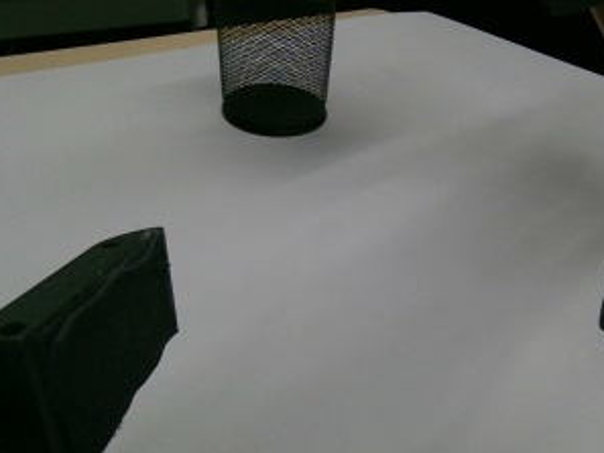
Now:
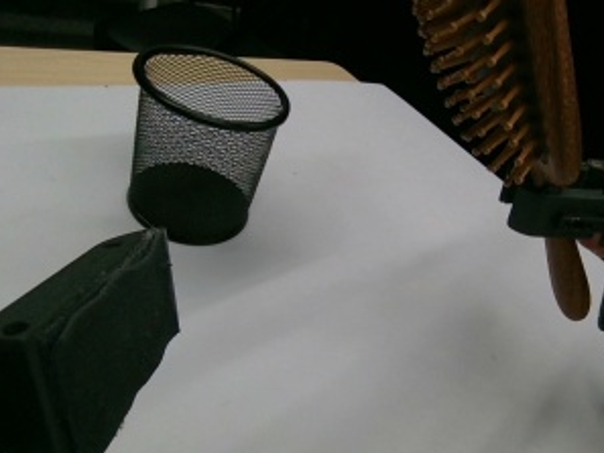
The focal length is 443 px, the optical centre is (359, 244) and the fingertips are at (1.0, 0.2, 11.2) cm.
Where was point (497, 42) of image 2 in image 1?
out of view
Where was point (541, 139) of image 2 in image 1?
out of view
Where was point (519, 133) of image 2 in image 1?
out of view
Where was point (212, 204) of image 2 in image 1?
[291, 105]
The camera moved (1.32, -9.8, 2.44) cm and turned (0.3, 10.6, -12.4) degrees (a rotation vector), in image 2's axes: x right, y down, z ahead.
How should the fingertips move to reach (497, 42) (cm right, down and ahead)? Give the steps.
Match in image 1: out of view, so can't triangulate
Depth ≈ 14.2 cm
Right of the camera = (x - centre x) · depth / focal length = (497 - 359) · 14.2 / 443 = 4.4 cm
Down from the camera = (y - centre y) · depth / focal length = (42 - 244) · 14.2 / 443 = -6.5 cm
Offset = (right, down, depth) - fingertips = (4.4, -6.5, 14.2) - (1.0, 0.2, 11.2) = (3.4, -6.7, 3.0) cm
Is that point where the fingertips would close? no
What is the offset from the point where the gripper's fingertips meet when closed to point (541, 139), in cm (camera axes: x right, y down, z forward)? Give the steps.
Match in image 1: out of view, so can't triangulate
Depth ≈ 15.9 cm
Right of the camera = (x - centre x) · depth / focal length = (541 - 359) · 15.9 / 443 = 6.5 cm
Down from the camera = (y - centre y) · depth / focal length = (139 - 244) · 15.9 / 443 = -3.8 cm
Offset = (right, down, depth) - fingertips = (6.5, -3.8, 15.9) - (1.0, 0.2, 11.2) = (5.5, -4.0, 4.7) cm
Is that point where the fingertips would close? no
